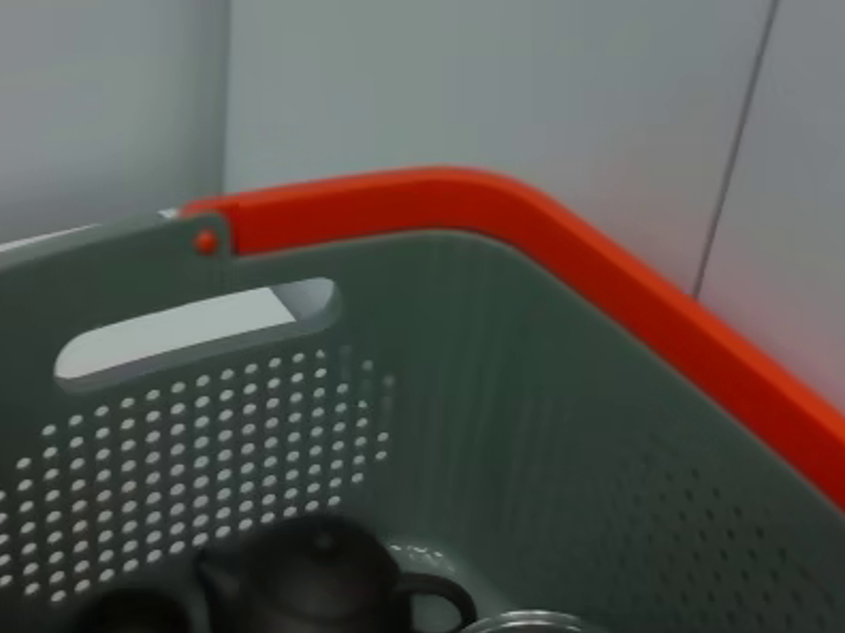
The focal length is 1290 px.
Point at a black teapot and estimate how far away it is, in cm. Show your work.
Position in the image: (312, 595)
Edge pixels: (205, 591), (466, 591)
Size in the image = 466 − 205 = 261 px
True size ≈ 10.5 cm
Distance = focal length × true size ÷ size in the image = 1290 × 10.5 ÷ 261 = 51.9 cm
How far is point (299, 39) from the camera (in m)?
0.709
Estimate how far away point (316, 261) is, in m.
0.500
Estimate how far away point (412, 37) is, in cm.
60.9
